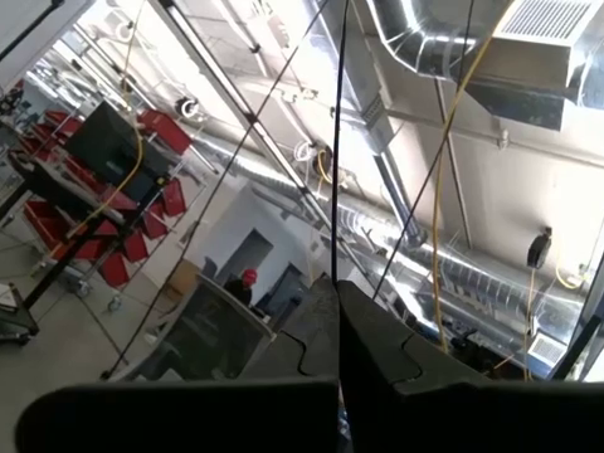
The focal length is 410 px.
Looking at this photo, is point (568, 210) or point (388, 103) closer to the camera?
point (568, 210)

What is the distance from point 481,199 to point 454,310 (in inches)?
65.06

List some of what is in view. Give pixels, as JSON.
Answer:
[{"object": "thin black ziptie", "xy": [336, 164]}]

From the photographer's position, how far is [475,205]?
12.248ft

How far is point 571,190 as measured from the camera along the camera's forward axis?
9.312 feet

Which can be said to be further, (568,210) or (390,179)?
(390,179)

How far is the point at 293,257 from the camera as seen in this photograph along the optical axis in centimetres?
491.3

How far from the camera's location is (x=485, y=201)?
358.6cm

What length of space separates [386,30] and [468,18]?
0.425m

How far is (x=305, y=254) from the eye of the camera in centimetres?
493.9

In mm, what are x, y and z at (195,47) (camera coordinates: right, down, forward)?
(-835, -1403, 3182)

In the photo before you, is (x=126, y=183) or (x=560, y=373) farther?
(x=126, y=183)

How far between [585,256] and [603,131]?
4.326 feet

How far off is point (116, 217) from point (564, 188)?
3.026m

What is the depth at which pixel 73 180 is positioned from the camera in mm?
2395

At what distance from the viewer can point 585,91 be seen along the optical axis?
68.61 inches

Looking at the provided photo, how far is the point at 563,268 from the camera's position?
11.708ft

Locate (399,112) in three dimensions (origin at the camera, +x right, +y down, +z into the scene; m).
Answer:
(0.810, -0.948, 3.401)
